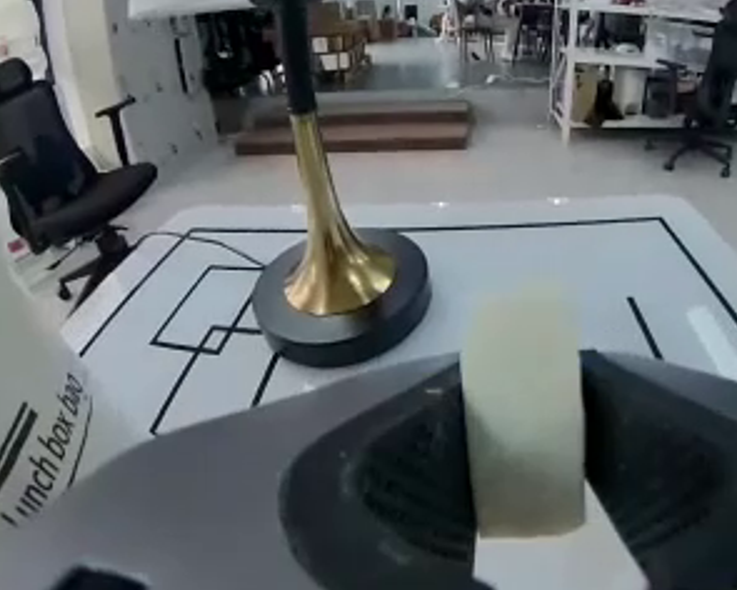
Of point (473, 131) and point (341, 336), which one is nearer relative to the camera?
point (341, 336)

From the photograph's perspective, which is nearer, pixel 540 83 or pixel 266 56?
pixel 540 83

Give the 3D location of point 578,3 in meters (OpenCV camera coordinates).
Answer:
(1.234, -1.848, 1.664)

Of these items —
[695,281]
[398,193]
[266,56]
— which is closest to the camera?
[695,281]

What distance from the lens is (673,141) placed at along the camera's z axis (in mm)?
2005

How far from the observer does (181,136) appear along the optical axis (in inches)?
109.47

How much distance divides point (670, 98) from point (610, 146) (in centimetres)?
56.5

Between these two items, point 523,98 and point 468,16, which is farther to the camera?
point 468,16

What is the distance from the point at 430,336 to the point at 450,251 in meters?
0.090

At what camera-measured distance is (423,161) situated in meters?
2.458

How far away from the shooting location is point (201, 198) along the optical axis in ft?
7.941

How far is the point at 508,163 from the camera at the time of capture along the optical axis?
2229mm

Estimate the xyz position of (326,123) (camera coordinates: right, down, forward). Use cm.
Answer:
(-40.6, -133.0, 295.3)

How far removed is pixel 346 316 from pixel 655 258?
0.825ft

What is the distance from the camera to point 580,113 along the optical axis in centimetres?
213.4

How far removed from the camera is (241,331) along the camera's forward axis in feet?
0.985

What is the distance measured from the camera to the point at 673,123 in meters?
1.885

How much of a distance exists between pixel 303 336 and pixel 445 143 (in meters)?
2.578

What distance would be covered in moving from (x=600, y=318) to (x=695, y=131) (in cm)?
267.8

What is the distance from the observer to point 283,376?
26.4 centimetres

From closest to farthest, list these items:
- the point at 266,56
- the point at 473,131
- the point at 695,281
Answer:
1. the point at 695,281
2. the point at 473,131
3. the point at 266,56

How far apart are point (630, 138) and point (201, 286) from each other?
2956 mm

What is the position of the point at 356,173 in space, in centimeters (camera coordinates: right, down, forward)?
(-10.8, -77.2, 246.7)
